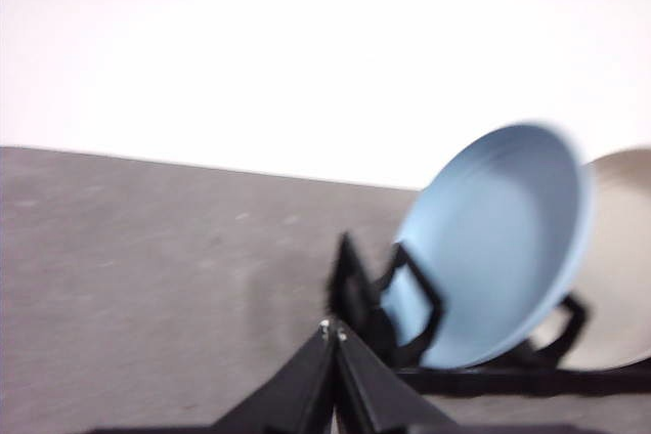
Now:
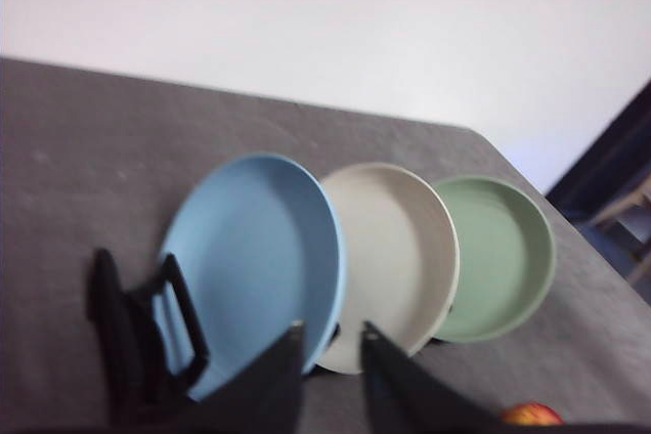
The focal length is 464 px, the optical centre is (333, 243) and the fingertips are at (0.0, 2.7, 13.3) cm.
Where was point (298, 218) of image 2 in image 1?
[535, 190]
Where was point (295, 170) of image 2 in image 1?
[537, 134]
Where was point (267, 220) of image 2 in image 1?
[501, 199]
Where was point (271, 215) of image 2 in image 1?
[504, 197]
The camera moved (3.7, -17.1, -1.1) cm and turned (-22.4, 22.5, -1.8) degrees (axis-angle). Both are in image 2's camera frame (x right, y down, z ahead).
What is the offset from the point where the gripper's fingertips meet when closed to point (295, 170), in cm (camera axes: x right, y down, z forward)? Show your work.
In image 1: (537, 134)
Lens distortion: small
With the camera's turn undone = (537, 134) rotated by (22.4, -22.5, 1.8) degrees = (365, -63)
Shift in y = -63 - 170 = -233 px
Pixels from centre = -63 - 243 = -306 px
Depth = (focal length * move down - pixels from centre * move ahead) / shift = (464 * (-17.1) - (-306) * (-1.1)) / (-233) = (-7934.4 - 336.6) / (-233) = -8271 / (-233) = 35.5 cm
Right of the camera = (x - centre x) * depth / focal length = (295 - 333) * 35.5 / 464 = -2.9 cm
Down from the camera = (y - centre y) * depth / focal length = (170 - 243) * 35.5 / 464 = -5.6 cm
From the fingertips = (right, down, depth) - fingertips = (-2.9, -5.6, 35.5) - (0.0, 2.7, 13.3) = (-2.9, -8.3, 22.2) cm
Is that point where the fingertips would close? no
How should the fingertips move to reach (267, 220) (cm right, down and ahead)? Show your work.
In image 1: (501, 199)
Lens distortion: small
With the camera's turn undone = (501, 199) rotated by (22.4, -22.5, 1.8) degrees = (322, 9)
Shift in y = 9 - 220 = -211 px
Pixels from centre = 9 - 243 = -234 px
Depth = (focal length * move down - pixels from centre * move ahead) / shift = (464 * (-17.1) - (-234) * (-1.1)) / (-211) = (-7934.4 - 257.4) / (-211) = -8191.8 / (-211) = 38.8 cm
Right of the camera = (x - centre x) * depth / focal length = (267 - 333) * 38.8 / 464 = -5.5 cm
Down from the camera = (y - centre y) * depth / focal length = (220 - 243) * 38.8 / 464 = -1.9 cm
From the fingertips = (right, down, depth) - fingertips = (-5.5, -1.9, 38.8) - (0.0, 2.7, 13.3) = (-5.5, -4.6, 25.5) cm
Is that point where the fingertips would close? no
